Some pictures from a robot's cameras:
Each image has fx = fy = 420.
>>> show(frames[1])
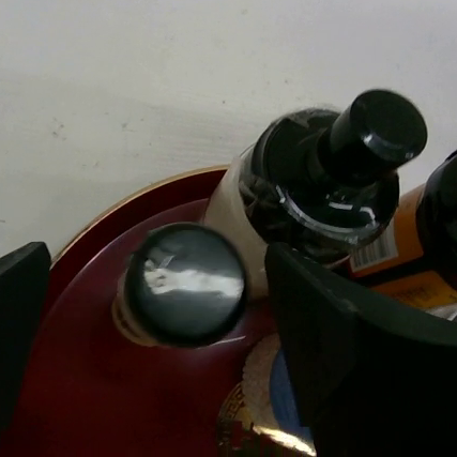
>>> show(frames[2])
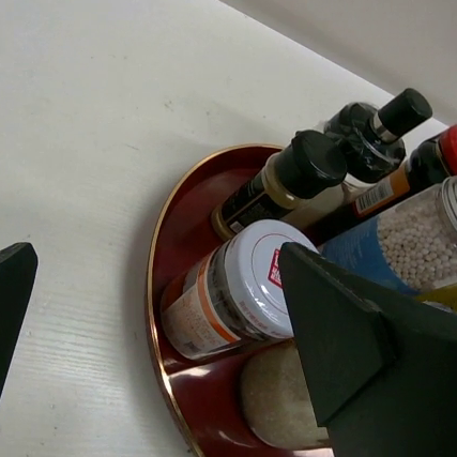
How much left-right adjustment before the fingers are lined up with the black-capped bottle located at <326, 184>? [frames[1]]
Right: 5.9 cm
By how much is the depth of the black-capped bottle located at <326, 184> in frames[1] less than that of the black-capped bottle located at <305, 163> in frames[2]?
10.9 cm
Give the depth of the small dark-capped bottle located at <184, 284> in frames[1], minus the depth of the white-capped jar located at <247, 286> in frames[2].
-6.6 cm
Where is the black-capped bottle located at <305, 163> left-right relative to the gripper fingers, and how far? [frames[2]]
Right: 8.7 cm
